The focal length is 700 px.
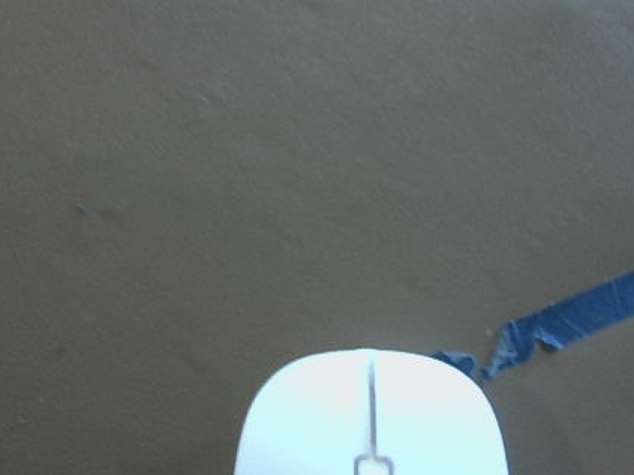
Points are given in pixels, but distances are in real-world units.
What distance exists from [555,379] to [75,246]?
113 millimetres

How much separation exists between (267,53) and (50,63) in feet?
0.162

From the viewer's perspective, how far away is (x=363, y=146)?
0.160 metres

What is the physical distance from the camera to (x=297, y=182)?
160 mm

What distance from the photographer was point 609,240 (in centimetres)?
16.2

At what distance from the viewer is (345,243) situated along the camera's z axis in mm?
160

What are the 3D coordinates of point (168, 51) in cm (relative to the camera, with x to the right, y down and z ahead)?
(-3.4, -4.3, 15.8)

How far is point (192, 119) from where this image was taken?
15.9cm

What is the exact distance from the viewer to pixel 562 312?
16.2 cm

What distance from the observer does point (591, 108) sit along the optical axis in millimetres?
162

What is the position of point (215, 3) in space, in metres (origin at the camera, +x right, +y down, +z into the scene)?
(-0.023, -0.054, 0.159)

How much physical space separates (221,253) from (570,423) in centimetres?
8.9

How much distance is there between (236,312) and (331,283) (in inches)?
0.89

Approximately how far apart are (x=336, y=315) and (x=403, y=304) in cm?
1.6

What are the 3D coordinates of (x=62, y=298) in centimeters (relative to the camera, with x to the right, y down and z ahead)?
(-5.7, 1.4, 15.7)

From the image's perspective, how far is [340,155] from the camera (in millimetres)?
160

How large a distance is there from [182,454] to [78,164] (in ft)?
0.228

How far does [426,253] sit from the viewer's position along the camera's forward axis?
16.1cm
